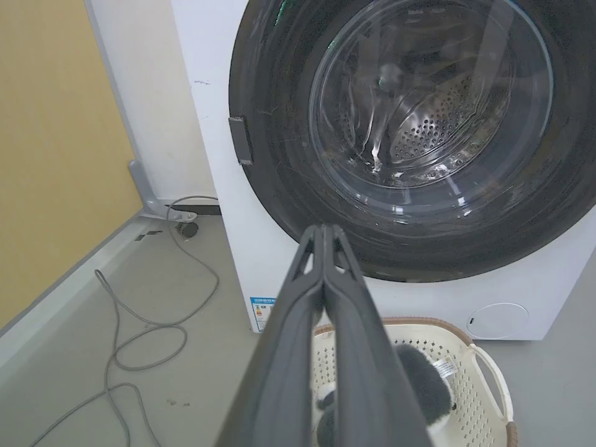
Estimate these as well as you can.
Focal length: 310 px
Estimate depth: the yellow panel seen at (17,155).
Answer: 70.7 centimeters from the camera.
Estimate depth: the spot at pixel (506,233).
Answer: 40.8 centimeters from the camera.
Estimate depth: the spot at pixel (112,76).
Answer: 92.8 centimeters from the camera.
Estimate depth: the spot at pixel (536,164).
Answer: 37.6 centimeters from the camera.
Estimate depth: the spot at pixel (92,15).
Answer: 82.7 centimeters from the camera.
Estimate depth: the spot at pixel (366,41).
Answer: 35.7 centimeters from the camera.
